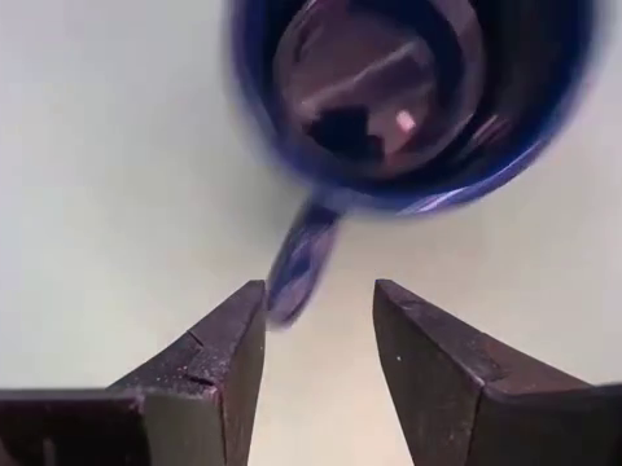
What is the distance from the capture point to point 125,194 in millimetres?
230

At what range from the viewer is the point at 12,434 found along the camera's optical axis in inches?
1.27

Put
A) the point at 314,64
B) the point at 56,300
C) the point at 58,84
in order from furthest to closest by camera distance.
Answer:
the point at 56,300, the point at 58,84, the point at 314,64

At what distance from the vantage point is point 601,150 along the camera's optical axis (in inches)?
8.45

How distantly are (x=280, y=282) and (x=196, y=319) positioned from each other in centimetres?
10.7

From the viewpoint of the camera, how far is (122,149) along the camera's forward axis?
22.5 centimetres

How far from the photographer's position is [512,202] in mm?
222

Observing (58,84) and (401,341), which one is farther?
(58,84)

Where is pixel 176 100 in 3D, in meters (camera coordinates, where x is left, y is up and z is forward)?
(0.071, 0.070, 0.219)

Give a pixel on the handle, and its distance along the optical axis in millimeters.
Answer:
[298, 264], 156 millimeters

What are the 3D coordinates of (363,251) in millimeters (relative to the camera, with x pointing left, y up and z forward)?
(-28, -10, 231)

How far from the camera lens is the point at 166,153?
0.225 metres

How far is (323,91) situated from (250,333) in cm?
13.1

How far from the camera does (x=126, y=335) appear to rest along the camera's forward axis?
0.248 metres

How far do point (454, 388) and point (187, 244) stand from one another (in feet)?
0.626

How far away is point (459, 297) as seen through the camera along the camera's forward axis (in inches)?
9.16

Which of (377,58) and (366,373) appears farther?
(366,373)

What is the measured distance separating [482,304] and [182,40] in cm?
21.3
